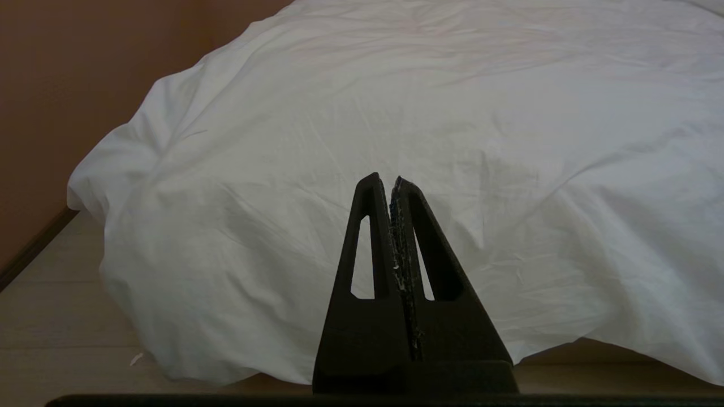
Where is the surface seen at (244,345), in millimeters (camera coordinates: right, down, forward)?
(-149, 185, 474)

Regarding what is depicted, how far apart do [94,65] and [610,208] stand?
5.411 ft

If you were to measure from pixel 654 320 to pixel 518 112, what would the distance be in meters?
0.306

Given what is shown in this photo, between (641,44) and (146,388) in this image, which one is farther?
(146,388)

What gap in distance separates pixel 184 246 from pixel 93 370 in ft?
1.996

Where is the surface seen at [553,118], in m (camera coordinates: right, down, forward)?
(0.228, -0.099, 0.427)

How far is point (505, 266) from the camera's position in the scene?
43.5 centimetres

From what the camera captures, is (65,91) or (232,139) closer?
(232,139)

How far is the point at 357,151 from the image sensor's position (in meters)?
0.429

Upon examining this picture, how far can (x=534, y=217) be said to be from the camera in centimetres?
40.7

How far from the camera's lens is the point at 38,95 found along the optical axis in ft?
3.624

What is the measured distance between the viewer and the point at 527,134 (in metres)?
0.418

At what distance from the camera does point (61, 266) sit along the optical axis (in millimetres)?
1040

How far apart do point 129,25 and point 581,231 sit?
6.086 feet

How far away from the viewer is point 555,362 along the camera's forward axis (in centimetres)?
80.0

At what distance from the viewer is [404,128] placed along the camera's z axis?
1.420 feet

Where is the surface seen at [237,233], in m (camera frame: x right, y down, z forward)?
(-0.146, 0.037, 0.438)

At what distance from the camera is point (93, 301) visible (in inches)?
37.12

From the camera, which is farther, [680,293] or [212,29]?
[212,29]

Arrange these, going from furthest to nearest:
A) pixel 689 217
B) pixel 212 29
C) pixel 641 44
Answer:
pixel 212 29 → pixel 641 44 → pixel 689 217

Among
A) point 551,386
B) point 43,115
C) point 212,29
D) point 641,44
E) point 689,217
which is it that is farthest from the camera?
point 212,29

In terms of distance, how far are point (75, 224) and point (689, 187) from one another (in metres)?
1.514

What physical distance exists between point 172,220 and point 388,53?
1.197 ft
